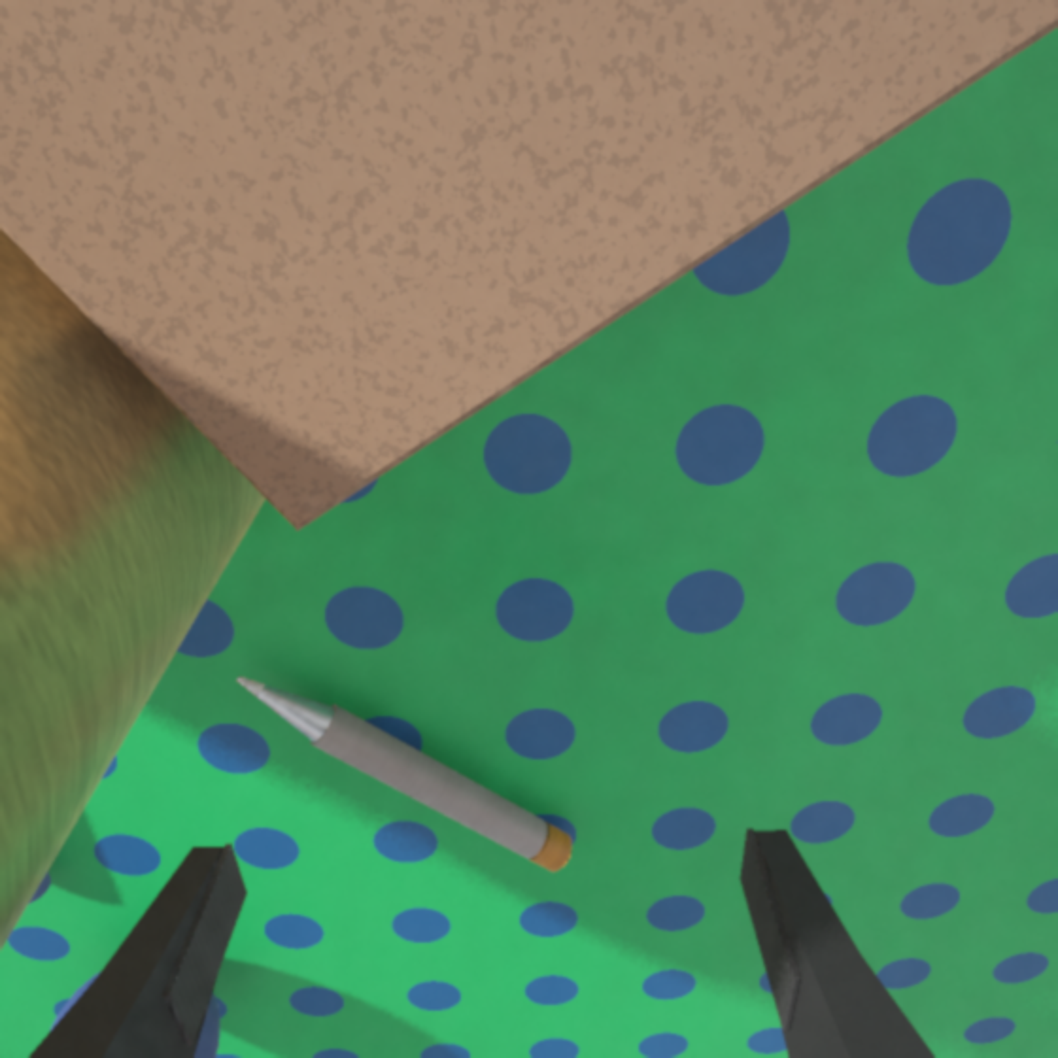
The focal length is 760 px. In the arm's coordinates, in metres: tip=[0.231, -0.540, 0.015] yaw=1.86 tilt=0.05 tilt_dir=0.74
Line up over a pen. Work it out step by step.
Pen: at (418, 775)
Going straight down, the gripper lands at: (494, 647)
Error right in the image ~ -0.019 m
Error up in the image ~ -0.030 m
Image right, in the arm's axes = (cos(yaw), sin(yaw)) = (cos(1.86), sin(1.86)) = (-0.285, 0.958)
Image up, in the arm's axes = (-sin(yaw), cos(yaw)) = (-0.958, -0.285)
Move = error right * image right + error up * image up = -0.019 * (-0.285, 0.958) + (-0.030) * (-0.958, -0.285) = (0.034, -0.010) m
Goal = tip + move = (0.231, -0.540) + (0.034, -0.010) = (0.265, -0.550) m
Distance to move = sqrt(0.034**2 + (-0.010)**2) = 0.035 m
Lined up before moving (within 0.02 m)? 0.035 >= 0.02, so no
